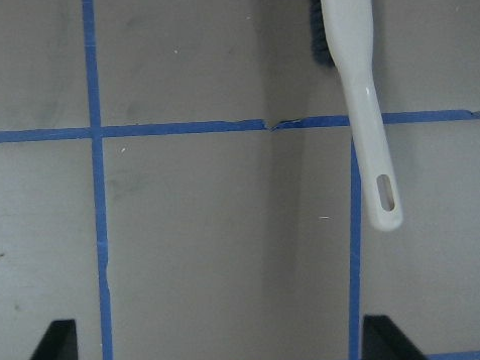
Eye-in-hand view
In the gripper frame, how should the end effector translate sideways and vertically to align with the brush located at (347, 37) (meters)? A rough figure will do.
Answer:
The alignment correction needed for the brush located at (347, 37) in the gripper's frame is 0.12 meters to the right and 0.13 meters up.
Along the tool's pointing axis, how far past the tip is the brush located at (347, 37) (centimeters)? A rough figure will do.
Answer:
Roughly 22 centimeters.
